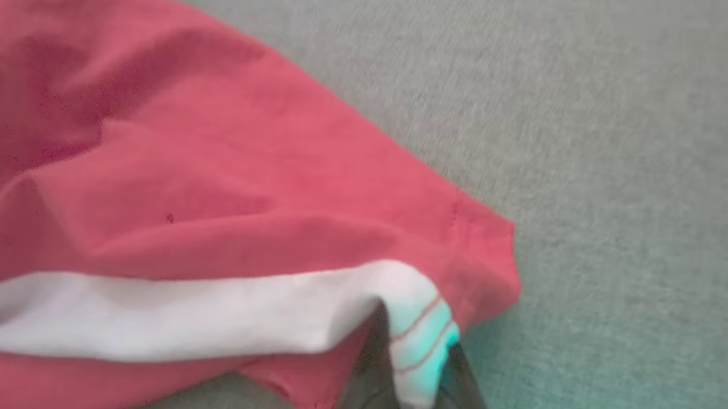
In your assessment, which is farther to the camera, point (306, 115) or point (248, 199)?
point (306, 115)

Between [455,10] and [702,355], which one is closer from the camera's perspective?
[702,355]

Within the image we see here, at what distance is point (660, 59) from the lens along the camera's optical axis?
0.172 meters

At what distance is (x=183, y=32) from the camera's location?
6.60 inches

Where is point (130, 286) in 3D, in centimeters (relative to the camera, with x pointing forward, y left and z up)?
(11.9, 6.2, -2.2)

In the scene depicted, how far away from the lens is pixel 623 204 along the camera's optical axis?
12.8 centimetres

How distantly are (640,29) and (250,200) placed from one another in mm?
179

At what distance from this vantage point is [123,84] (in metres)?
0.165

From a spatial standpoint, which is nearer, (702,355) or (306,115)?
(702,355)

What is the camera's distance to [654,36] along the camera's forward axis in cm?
18.3

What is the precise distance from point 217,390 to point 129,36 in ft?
0.422

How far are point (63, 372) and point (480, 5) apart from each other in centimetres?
21.9

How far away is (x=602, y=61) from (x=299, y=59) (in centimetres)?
12.7

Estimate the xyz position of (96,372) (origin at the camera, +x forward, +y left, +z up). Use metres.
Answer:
(0.117, 0.073, -0.046)

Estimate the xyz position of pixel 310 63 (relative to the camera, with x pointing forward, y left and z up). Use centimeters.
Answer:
(20.0, 2.2, 6.0)

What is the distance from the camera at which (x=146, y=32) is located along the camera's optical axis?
169mm

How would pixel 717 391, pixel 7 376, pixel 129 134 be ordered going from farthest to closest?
pixel 129 134
pixel 7 376
pixel 717 391

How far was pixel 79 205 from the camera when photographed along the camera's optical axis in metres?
0.121

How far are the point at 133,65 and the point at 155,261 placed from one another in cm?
8.4

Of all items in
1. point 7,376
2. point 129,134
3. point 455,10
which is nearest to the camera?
point 7,376

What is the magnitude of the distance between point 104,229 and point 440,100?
4.70 inches

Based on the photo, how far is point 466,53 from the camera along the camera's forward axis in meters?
0.189

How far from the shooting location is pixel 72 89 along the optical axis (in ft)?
0.531
